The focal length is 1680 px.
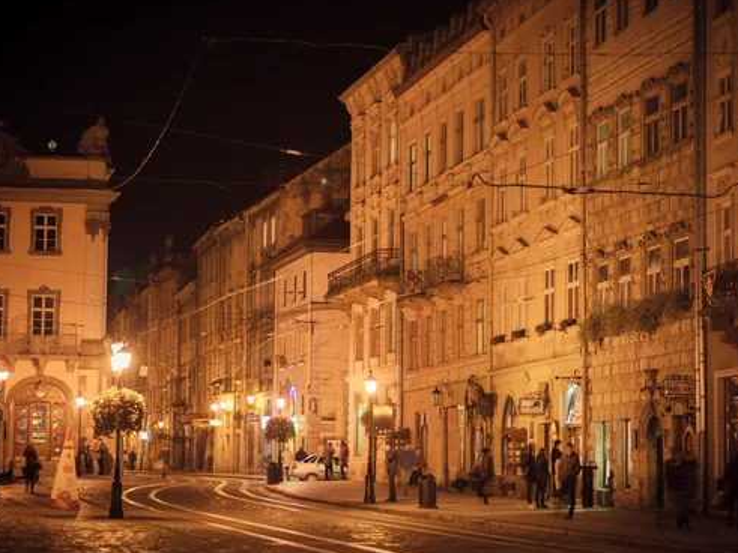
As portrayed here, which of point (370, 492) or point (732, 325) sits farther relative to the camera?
point (370, 492)

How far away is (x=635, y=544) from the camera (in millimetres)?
27078

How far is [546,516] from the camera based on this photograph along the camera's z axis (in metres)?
35.7

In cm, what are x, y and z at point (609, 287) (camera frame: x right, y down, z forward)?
(593, 28, 4143)

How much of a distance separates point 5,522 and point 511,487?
1974 centimetres

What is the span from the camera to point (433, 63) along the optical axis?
5612 centimetres

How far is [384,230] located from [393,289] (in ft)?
10.2

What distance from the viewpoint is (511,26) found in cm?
4896

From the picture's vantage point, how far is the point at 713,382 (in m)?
35.3

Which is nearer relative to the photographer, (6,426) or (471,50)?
(471,50)

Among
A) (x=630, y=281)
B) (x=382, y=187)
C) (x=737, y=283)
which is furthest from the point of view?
(x=382, y=187)

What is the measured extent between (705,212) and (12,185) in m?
46.3

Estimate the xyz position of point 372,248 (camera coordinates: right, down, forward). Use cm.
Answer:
(11, -106, 6389)

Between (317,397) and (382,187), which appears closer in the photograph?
(382,187)

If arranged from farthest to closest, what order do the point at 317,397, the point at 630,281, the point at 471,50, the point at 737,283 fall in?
the point at 317,397 > the point at 471,50 > the point at 630,281 > the point at 737,283

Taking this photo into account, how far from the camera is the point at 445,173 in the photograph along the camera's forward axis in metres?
55.2

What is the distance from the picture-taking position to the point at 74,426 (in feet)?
246

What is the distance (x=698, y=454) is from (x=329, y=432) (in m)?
41.6

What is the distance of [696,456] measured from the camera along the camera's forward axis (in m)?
35.7

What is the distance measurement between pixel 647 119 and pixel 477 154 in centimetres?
1318

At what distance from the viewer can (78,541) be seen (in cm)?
2471

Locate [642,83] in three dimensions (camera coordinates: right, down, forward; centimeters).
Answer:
(638, -450, 3920)

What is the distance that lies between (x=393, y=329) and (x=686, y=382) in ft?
85.6
